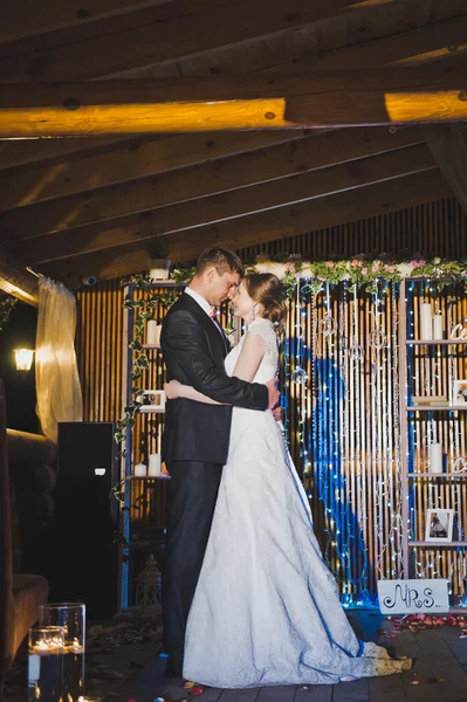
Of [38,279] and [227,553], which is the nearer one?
[227,553]

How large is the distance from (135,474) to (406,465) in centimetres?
218

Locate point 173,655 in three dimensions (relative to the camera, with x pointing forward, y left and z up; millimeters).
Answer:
(3914, 263, -1345)

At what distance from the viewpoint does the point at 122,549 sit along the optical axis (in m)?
7.09

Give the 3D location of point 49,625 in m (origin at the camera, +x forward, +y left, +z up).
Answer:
(2.36, 0.49, -0.73)

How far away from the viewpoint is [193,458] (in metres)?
3.99

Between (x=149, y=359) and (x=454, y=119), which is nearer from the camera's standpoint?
(x=454, y=119)

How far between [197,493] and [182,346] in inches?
26.3

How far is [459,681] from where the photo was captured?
400 centimetres

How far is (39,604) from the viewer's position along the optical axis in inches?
125

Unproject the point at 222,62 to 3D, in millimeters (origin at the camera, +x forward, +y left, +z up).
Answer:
(5309, 63, 1726)

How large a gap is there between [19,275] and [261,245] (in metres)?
2.34

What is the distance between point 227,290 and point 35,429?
3.96 m

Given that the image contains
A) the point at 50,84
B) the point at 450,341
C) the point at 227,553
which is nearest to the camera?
the point at 227,553

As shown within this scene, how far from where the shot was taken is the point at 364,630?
5879mm

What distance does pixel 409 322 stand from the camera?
25.6ft

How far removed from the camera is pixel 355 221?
820 cm

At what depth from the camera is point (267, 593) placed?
3816 millimetres

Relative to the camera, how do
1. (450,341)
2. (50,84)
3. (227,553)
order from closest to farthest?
(227,553) < (50,84) < (450,341)

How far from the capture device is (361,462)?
7.69m

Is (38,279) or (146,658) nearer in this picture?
(146,658)

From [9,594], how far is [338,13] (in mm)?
3653

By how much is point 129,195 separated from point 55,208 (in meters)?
0.57
